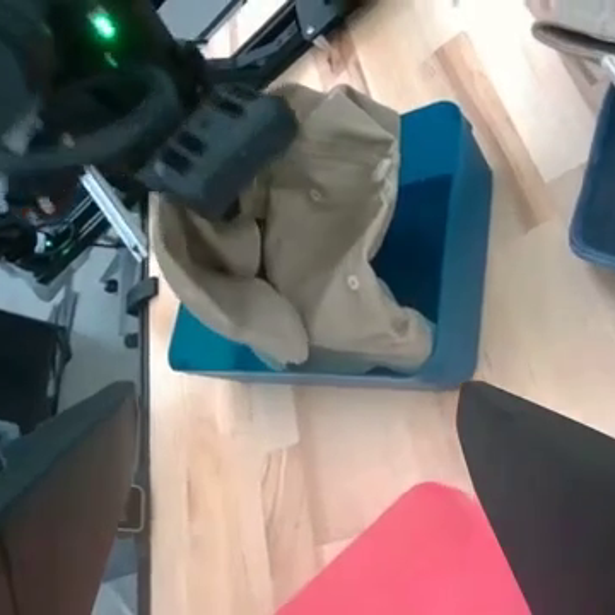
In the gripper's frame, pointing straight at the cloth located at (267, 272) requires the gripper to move down.
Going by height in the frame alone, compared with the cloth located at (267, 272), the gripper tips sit lower.
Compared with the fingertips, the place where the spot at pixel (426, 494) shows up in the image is lower.
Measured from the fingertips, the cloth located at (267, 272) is 24 centimetres away.
